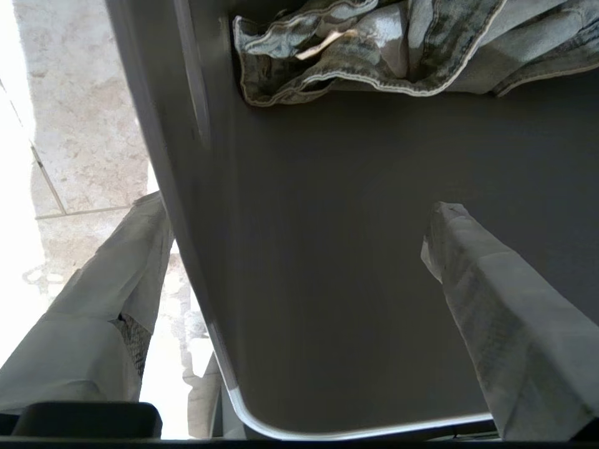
dist the spot at pixel x=75, y=103 to the spot at pixel x=9, y=232 (cm): 17.5
larger camera distance the spot at pixel x=542, y=136 or the spot at pixel x=203, y=342: spot at pixel x=203, y=342
the spot at pixel x=9, y=232 distance to camera (cm): 40.8
farther from camera (the spot at pixel x=54, y=54 vs the spot at pixel x=5, y=290): spot at pixel x=5, y=290
the spot at pixel x=131, y=135 depth from viewpoint (cm): 37.2
depth reading for the spot at pixel x=75, y=103 (cm): 34.3
true distance the spot at pixel x=5, y=290 to the spot at pixel x=54, y=54 (cm): 30.1
